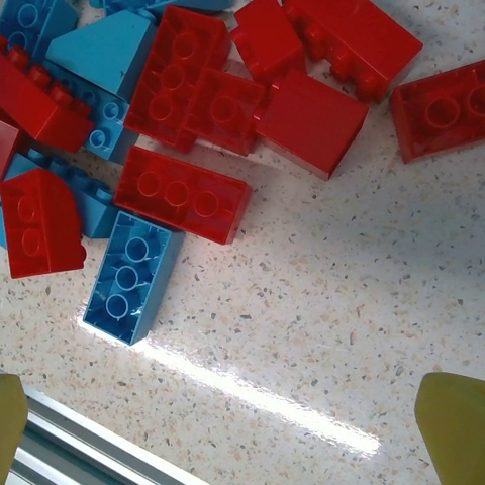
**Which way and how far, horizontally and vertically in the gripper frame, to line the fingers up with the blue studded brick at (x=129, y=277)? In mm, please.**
Left by 47 mm, down by 36 mm.

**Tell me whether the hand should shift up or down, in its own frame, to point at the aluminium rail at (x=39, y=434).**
Down.

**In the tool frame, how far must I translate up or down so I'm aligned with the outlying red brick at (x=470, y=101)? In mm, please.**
Up by 54 mm.

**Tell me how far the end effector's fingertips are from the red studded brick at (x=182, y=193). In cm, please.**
12 cm.

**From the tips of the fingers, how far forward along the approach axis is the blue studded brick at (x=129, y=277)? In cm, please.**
11 cm.

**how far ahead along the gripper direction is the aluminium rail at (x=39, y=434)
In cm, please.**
11 cm.

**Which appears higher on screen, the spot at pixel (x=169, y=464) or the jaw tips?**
The jaw tips.

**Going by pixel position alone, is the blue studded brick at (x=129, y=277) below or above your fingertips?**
Above.

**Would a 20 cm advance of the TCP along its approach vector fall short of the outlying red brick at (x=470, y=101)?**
No.

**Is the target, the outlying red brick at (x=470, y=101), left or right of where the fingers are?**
Right.

